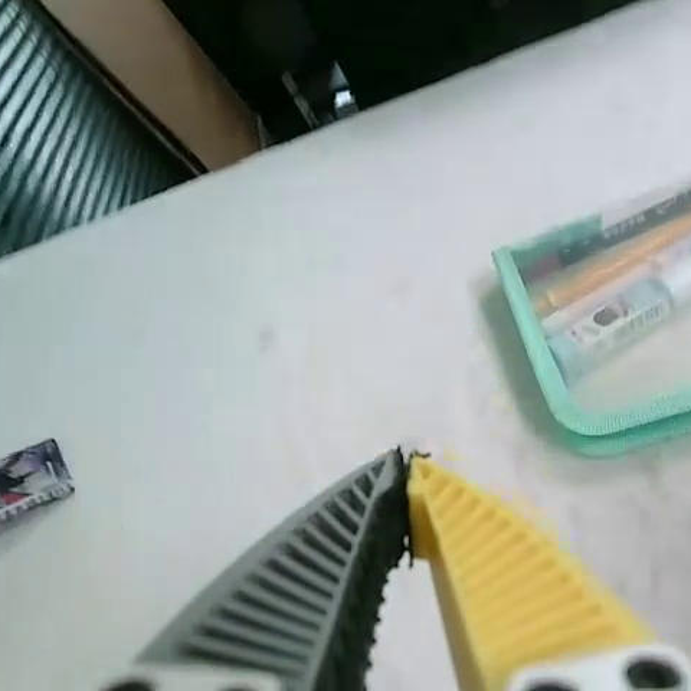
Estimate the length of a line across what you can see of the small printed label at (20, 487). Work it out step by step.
Real size ≈ 3.3 cm
Endpoints: (9, 454), (29, 510)
Size in pixels = √((29 − 9)² + (510 − 454)²) = 59 px
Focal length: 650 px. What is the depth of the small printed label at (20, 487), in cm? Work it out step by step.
Distance from the camera = focal length × real size / size in pixels = 650 × 3.3 / 59 = 36.4 cm
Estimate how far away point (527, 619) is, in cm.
9.0
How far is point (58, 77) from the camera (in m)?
0.885
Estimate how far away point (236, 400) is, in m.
0.363
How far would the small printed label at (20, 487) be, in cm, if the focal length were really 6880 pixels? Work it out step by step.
Distance from the camera = focal length × real size / size in pixels = 6880 × 3.3 / 59 = 384.8 cm
